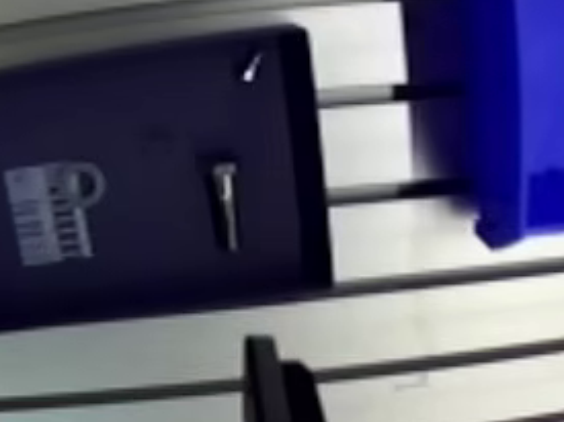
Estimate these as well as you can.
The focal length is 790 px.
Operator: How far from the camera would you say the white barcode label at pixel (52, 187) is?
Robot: Estimated at 0.381 metres.
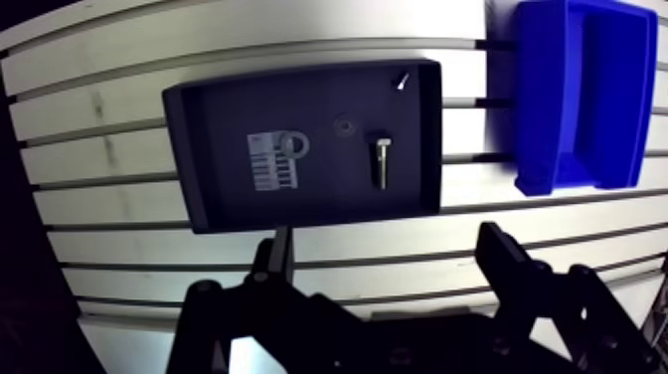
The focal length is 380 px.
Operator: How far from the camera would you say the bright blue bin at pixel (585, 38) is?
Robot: Estimated at 0.265 metres.
